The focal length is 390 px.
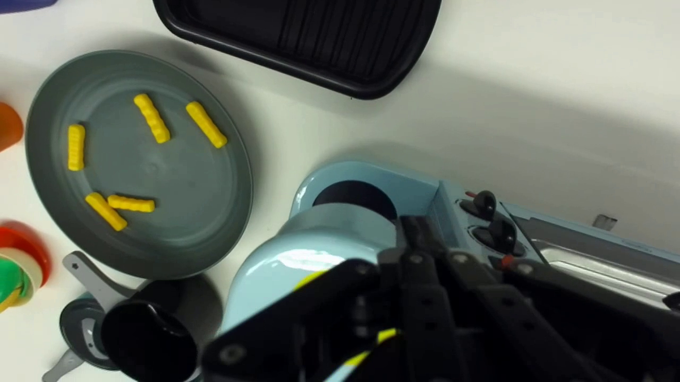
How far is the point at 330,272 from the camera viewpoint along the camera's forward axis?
11.9 centimetres

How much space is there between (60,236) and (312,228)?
0.435m

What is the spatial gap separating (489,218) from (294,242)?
15.8cm

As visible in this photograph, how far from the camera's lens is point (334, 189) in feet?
1.207

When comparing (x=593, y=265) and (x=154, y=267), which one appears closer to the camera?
(x=593, y=265)

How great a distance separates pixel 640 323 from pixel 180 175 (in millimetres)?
427

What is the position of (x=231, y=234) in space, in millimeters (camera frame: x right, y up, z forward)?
(-121, -47, 429)

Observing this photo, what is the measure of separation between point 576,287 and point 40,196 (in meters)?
0.516

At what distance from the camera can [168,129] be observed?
421mm

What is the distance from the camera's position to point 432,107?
382 mm

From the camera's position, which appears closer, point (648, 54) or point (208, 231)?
point (648, 54)

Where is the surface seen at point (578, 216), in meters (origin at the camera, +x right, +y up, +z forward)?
(0.243, -0.025, 0.399)

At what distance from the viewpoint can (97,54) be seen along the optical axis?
37.4cm

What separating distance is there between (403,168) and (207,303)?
0.277 m

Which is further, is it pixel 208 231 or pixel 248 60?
pixel 208 231

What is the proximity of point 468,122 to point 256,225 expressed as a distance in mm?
256

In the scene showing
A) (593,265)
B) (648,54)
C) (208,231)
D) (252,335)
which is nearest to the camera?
(252,335)

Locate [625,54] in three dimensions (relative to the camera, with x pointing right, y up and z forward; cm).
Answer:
(25.1, 12.2, 34.6)

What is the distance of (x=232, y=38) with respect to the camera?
0.366m

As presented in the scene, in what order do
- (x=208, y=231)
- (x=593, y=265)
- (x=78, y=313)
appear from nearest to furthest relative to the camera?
(x=593, y=265) < (x=208, y=231) < (x=78, y=313)

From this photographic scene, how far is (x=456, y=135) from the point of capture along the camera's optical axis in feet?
1.272

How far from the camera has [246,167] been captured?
0.398 m

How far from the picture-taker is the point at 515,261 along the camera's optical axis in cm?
12.5
